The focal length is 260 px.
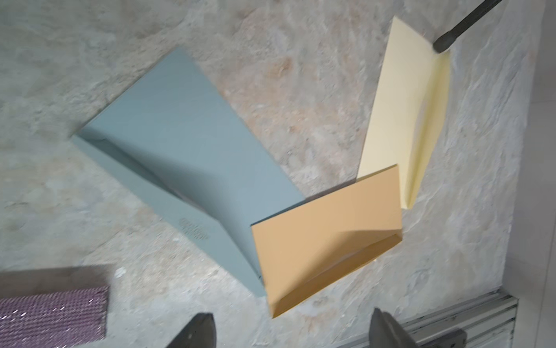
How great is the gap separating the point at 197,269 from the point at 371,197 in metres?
0.22

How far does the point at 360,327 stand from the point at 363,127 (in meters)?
0.26

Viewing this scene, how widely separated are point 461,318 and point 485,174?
251mm

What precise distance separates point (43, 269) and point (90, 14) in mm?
182

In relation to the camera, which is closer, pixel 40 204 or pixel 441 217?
pixel 40 204

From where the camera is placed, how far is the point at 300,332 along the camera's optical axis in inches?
12.59

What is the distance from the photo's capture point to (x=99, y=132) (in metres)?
0.21

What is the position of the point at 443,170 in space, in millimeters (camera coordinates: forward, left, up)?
(401, -265, 5)

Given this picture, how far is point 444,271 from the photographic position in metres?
0.44

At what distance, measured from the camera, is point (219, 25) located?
239 mm

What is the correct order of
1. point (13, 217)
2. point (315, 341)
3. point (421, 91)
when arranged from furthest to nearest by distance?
point (421, 91)
point (315, 341)
point (13, 217)

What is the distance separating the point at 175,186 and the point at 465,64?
17.58 inches

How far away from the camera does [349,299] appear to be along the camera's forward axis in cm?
34.8

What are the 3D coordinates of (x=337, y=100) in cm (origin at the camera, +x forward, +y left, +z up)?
(30.2, -7.0, 8.0)

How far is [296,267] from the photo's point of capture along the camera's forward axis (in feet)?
1.00

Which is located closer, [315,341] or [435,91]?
[315,341]

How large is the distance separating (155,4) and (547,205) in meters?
0.76

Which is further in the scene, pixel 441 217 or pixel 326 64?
pixel 441 217

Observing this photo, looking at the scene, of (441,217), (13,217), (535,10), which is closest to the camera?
(13,217)

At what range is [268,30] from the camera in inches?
10.18

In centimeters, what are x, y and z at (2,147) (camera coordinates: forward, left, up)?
(19.1, 18.7, 1.7)

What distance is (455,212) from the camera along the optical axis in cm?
42.8

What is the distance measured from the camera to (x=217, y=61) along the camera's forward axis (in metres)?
0.24
